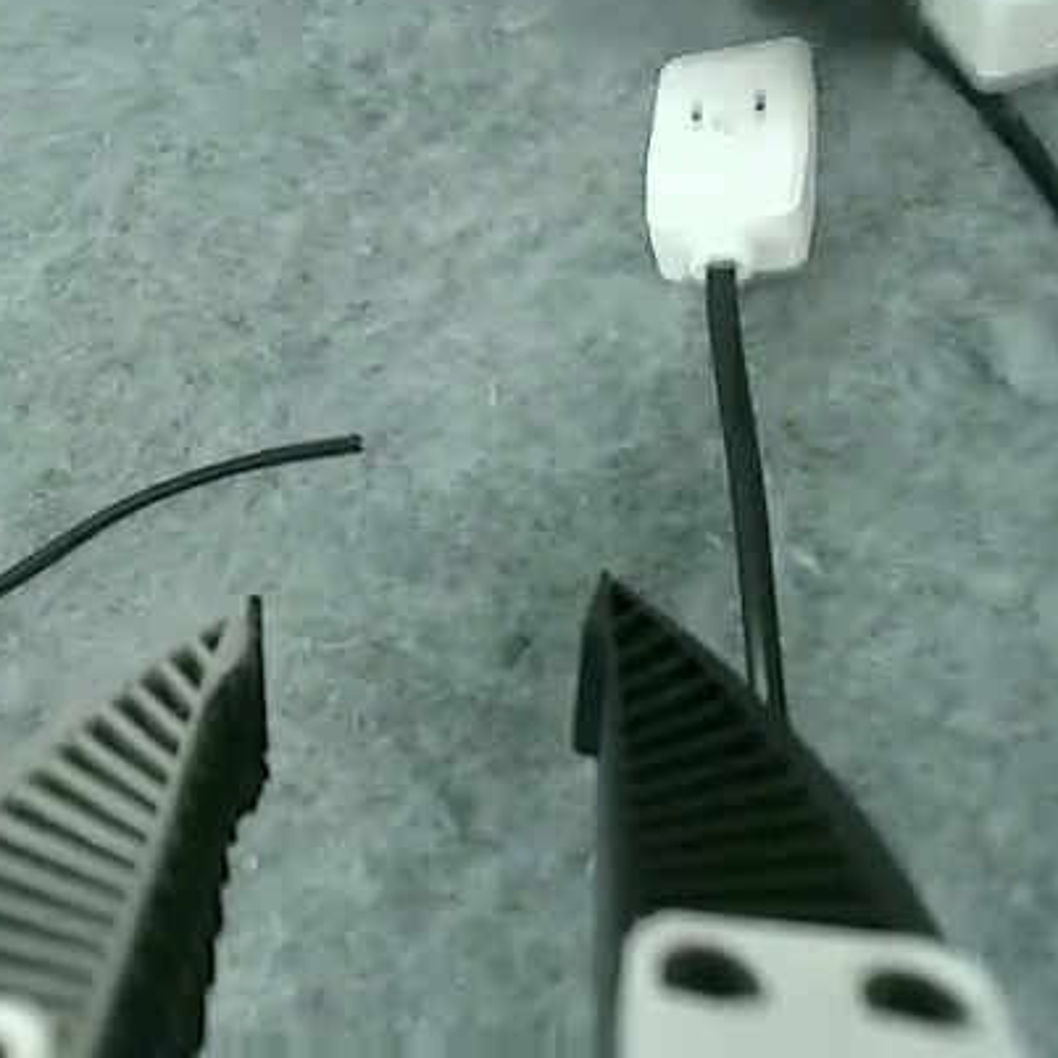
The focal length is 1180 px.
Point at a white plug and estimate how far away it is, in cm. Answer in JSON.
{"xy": [735, 135], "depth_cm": 22.8}
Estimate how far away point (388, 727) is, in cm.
21.0
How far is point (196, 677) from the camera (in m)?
0.112
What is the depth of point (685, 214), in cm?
22.4
